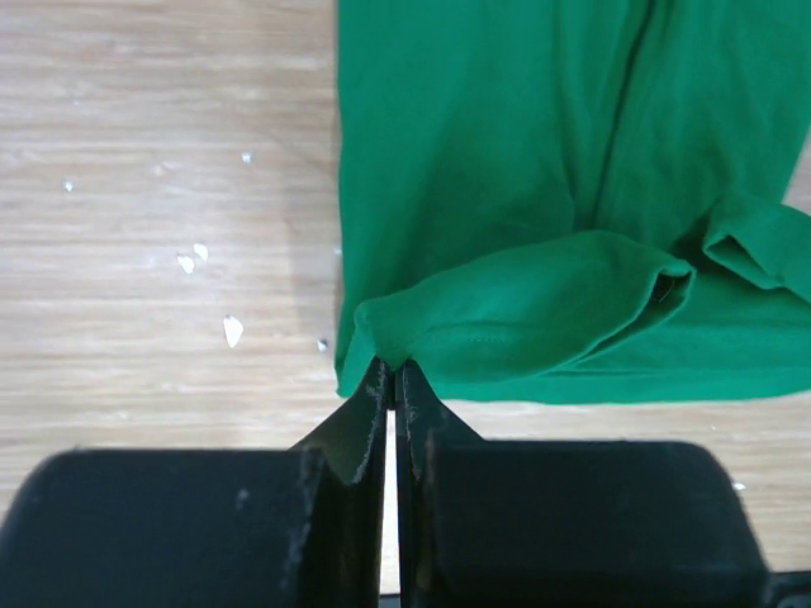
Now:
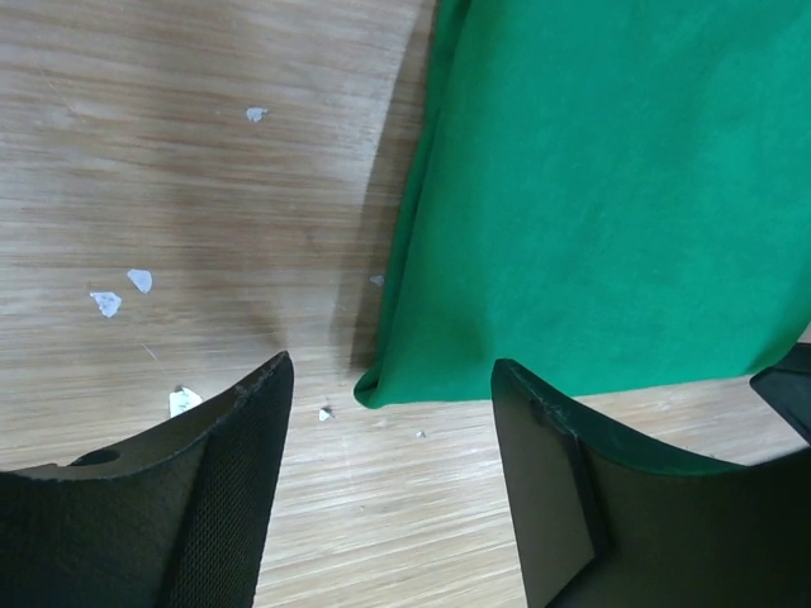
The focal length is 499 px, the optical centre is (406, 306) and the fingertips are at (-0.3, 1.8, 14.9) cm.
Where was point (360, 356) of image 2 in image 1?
[336, 304]
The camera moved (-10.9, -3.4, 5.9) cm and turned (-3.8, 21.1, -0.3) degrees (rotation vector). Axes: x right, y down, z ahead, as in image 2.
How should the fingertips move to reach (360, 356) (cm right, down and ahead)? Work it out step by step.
In image 1: (336, 304)
Lens distortion: small
Without the rotation = (336, 304) rotated by (3.8, -21.1, 0.3) degrees = (128, 267)
Disparity in x = 128 - 360 = -232 px
Pixels from centre = 128 - 406 = -278 px
Depth = (focal length * move right - pixels from centre * move ahead) / disparity = (499 * (-10.9) - (-278) * 5.9) / (-232) = (-5439.1 - (-1640.2)) / (-232) = -3798.9 / (-232) = 16.4 cm
Right of the camera = (x - centre x) * depth / focal length = (360 - 406) * 16.4 / 499 = -1.5 cm
Down from the camera = (y - centre y) * depth / focal length = (356 - 306) * 16.4 / 499 = 1.6 cm
Offset = (right, down, depth) - fingertips = (-1.5, 1.6, 16.4) - (-0.3, 1.8, 14.9) = (-1.2, -0.2, 1.5) cm
Would closing now pinch that exact spot? maybe
